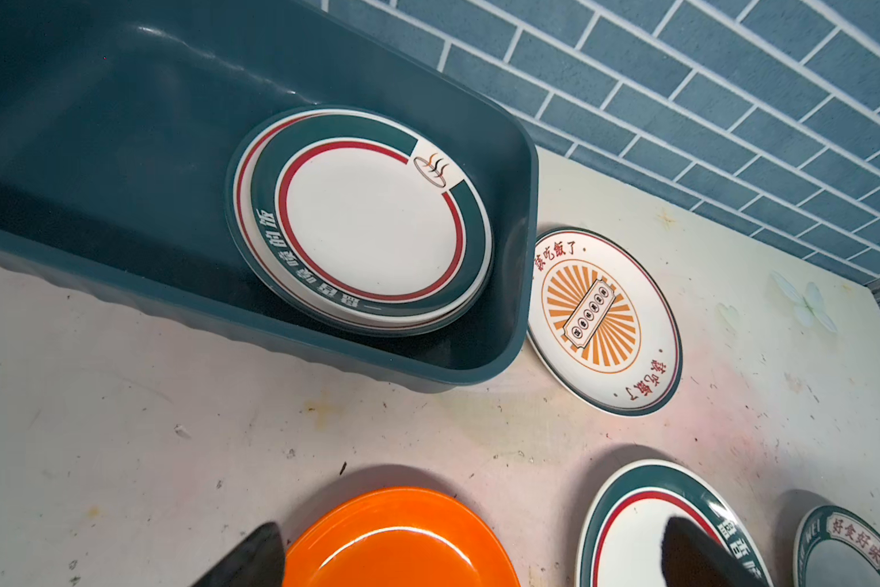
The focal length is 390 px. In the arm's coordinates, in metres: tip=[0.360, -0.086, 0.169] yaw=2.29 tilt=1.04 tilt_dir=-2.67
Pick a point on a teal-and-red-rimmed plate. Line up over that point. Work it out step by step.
Teal-and-red-rimmed plate: pixel (357, 214)
Where the gripper would land: (360, 549)
Error right in the picture: about -0.033 m
Error up in the picture: about 0.205 m
Picture right, in the arm's axes = (cos(yaw), sin(yaw)) = (cos(2.29), sin(2.29)) = (-0.659, 0.752)
Picture up, in the arm's axes = (-sin(yaw), cos(yaw)) = (-0.752, -0.659)
Move = error right * picture right + error up * picture up = -0.033 * (-0.659, 0.752) + 0.205 * (-0.752, -0.659) = (-0.132, -0.160) m
Goal = tip + move = (0.360, -0.086) + (-0.132, -0.160) = (0.228, -0.246) m
Length of the move = sqrt((-0.132)^2 + (-0.160)^2) = 0.207 m
Lined up before the move (within 0.02 m)? 0.207 >= 0.02, so no
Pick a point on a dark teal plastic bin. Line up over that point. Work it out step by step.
Dark teal plastic bin: pixel (115, 53)
Where the gripper would land: (360, 549)
Error right in the picture: about -0.222 m
Error up in the picture: about 0.306 m
Picture right, in the arm's axes = (cos(yaw), sin(yaw)) = (cos(2.29), sin(2.29)) = (-0.659, 0.752)
Picture up, in the arm's axes = (-sin(yaw), cos(yaw)) = (-0.752, -0.659)
Move = error right * picture right + error up * picture up = -0.222 * (-0.659, 0.752) + 0.306 * (-0.752, -0.659) = (-0.084, -0.369) m
Goal = tip + move = (0.360, -0.086) + (-0.084, -0.369) = (0.276, -0.455) m
Length of the move = sqrt((-0.084)^2 + (-0.369)^2) = 0.378 m
Lined up before the move (within 0.02 m)? 0.378 >= 0.02, so no
